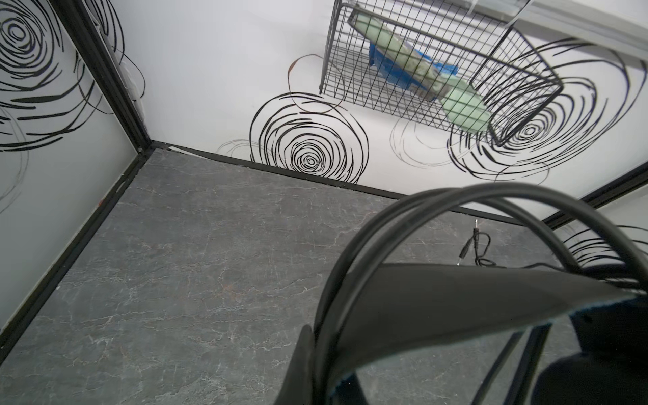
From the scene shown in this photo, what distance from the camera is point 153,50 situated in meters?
0.45

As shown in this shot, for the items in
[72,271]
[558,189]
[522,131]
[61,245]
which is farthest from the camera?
[558,189]

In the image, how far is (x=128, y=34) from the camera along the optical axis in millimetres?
429

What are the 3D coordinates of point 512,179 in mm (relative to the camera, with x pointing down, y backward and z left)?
(-68, -602, -511)

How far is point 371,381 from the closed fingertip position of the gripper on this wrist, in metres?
0.39

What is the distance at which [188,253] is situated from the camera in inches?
17.38

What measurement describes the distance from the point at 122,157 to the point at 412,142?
2.305 ft

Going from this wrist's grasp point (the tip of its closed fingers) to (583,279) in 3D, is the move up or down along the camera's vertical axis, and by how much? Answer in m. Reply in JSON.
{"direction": "up", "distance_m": 0.026}

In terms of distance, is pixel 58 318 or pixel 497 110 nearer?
pixel 58 318

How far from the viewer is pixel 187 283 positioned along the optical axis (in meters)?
0.41

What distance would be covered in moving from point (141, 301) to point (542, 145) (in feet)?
2.88

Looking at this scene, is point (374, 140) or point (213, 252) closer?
point (213, 252)

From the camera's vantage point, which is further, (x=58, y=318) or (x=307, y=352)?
(x=58, y=318)

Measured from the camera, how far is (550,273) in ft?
0.28

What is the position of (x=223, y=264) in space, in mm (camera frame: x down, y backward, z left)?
(107, -444, 194)

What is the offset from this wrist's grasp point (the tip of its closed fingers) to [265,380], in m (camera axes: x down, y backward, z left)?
(0.210, -0.267, 0.089)

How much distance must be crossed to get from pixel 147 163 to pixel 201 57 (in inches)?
10.37

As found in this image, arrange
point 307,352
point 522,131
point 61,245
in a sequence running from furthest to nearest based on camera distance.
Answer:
point 522,131 → point 61,245 → point 307,352

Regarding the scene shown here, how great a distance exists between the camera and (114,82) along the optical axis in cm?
47.1

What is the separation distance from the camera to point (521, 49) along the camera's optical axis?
1.265 feet

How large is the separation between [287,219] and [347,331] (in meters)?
0.46

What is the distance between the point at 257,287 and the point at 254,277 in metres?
0.02

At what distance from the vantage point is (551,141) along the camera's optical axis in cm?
51.2

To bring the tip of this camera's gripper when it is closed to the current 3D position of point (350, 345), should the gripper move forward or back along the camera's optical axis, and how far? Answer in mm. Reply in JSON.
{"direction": "back", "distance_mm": 25}

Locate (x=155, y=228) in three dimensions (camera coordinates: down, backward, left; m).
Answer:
(0.042, -0.455, 0.336)

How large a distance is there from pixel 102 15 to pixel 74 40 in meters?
0.07

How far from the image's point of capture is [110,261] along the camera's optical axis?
40.7 cm
